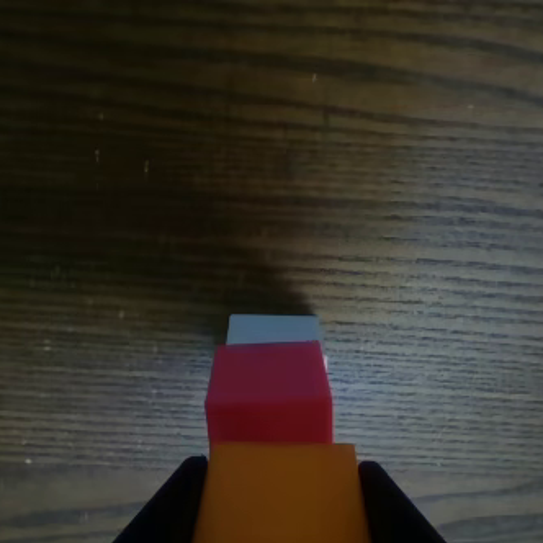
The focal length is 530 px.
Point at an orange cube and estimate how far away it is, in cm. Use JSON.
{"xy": [280, 537], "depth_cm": 7.1}
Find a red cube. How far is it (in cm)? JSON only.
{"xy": [270, 403], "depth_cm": 10.5}
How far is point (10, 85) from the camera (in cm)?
13.4
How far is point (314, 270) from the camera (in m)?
0.15
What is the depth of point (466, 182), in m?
0.15
